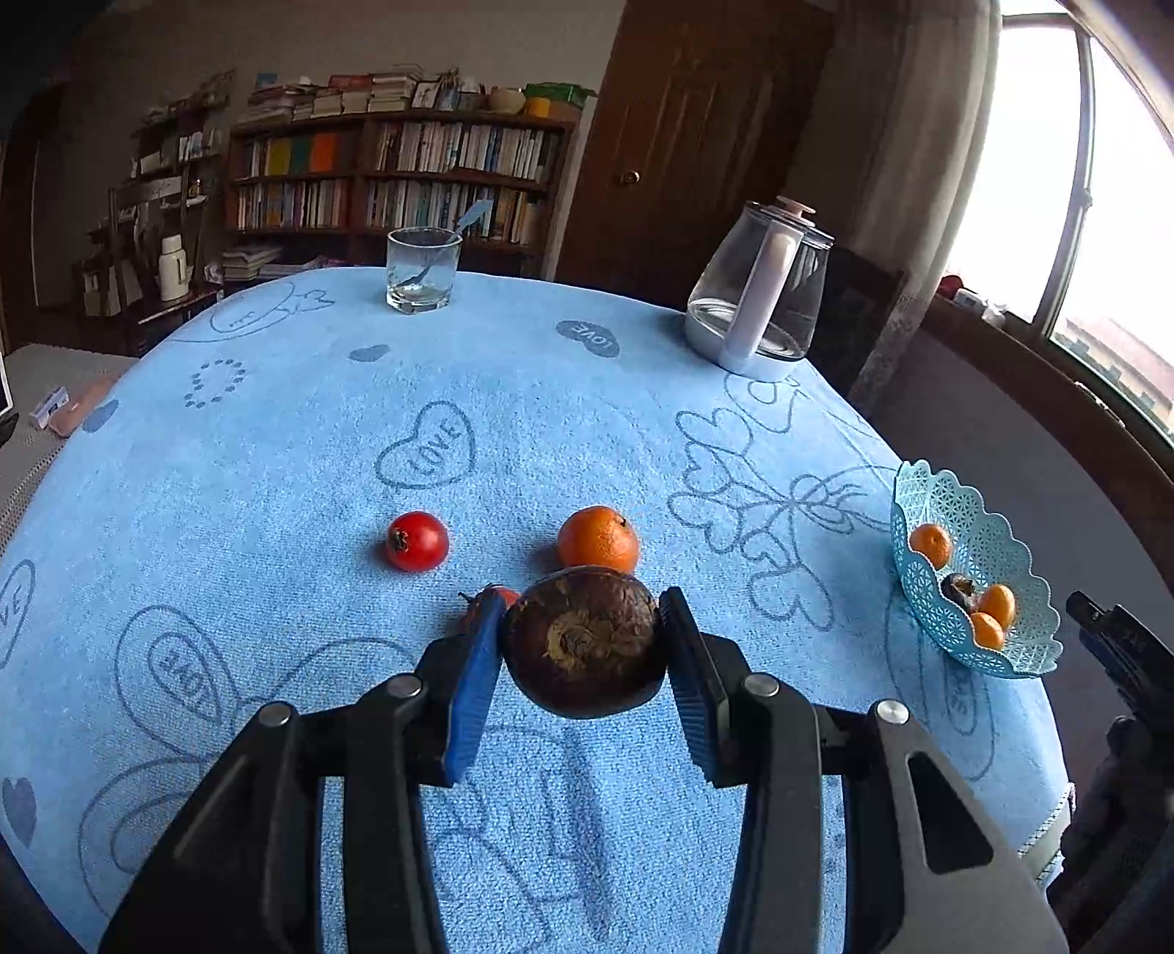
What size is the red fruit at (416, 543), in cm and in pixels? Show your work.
Physical size ~ 2.7 cm
Edges: (416, 511), (416, 572)
Apparent size = 572 - 511 = 61 px
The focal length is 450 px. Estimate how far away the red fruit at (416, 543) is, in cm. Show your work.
Distance = focal length * physical size / apparent size = 450 * 2.7 / 61 = 19.9 cm
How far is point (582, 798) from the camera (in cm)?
13.6
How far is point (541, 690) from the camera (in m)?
0.097
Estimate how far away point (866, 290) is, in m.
0.936
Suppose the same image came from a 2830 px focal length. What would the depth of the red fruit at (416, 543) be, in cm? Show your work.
Distance = focal length * physical size / apparent size = 2830 * 2.7 / 61 = 125.3 cm
